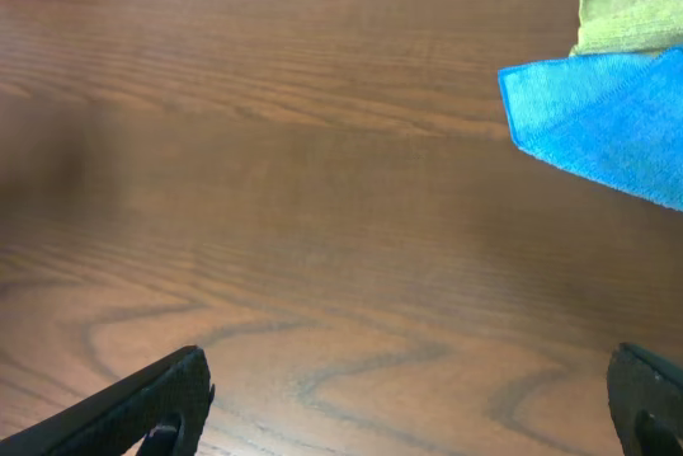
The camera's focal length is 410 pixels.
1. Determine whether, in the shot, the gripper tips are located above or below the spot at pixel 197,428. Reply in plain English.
In the shot, the gripper tips are above the spot at pixel 197,428.
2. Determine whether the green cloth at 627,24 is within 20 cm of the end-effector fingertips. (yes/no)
No
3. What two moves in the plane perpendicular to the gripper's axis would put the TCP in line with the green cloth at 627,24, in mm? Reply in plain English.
The in-plane displacement from the gripper axis to the green cloth at 627,24 amounts to 187 mm to the right and 82 mm up.
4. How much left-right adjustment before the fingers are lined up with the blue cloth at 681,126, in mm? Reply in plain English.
The lateral offset of the blue cloth at 681,126 from the gripper fingertips is 216 mm to the right.
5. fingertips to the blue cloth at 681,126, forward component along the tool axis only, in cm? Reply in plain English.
Only counting the approach direction, the blue cloth at 681,126 is forward of the fingertip plane by 25.2 cm.
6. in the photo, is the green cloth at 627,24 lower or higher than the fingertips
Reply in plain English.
In the photo, the green cloth at 627,24 appears higher than the fingertips.
